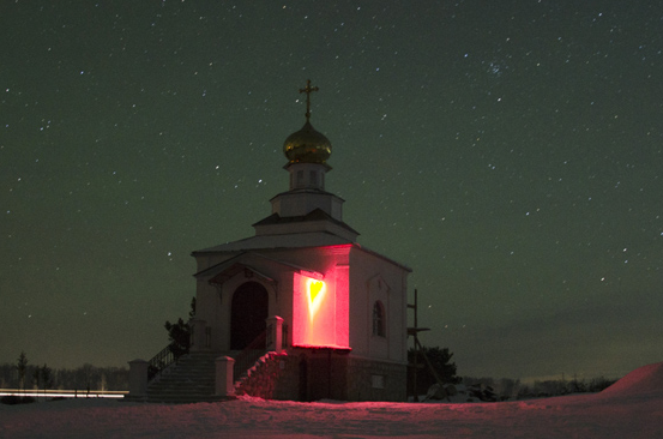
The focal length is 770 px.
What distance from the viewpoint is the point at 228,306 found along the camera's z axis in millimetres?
27411

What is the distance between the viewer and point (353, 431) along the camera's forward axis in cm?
1222

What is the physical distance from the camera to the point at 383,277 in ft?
101

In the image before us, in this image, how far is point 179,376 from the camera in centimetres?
2419

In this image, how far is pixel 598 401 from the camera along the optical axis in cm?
1740

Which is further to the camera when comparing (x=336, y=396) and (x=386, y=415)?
(x=336, y=396)

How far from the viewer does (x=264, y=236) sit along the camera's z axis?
103 ft

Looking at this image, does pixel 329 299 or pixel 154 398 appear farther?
pixel 329 299

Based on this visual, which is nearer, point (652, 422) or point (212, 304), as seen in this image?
point (652, 422)

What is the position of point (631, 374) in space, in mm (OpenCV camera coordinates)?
(7964, 4138, 20456)

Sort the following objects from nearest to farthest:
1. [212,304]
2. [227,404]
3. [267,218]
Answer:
[227,404] → [212,304] → [267,218]

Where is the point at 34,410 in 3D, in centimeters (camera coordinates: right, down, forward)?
(-679, 438, 1787)

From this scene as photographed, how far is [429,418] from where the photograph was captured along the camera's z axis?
48.0ft

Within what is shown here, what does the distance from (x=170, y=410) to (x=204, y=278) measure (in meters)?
10.4

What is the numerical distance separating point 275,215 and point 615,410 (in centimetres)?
2101

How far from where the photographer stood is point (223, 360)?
21.6m

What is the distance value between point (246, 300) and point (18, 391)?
20.0 m

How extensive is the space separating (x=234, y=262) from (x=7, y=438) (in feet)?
50.4

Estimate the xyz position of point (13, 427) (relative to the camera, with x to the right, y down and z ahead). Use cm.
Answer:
(-550, 362, 1357)

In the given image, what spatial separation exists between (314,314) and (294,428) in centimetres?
1482

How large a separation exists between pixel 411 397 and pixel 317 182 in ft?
50.1

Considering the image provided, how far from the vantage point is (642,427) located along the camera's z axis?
11131 millimetres

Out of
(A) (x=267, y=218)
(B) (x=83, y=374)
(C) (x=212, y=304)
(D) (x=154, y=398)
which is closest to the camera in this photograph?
(D) (x=154, y=398)
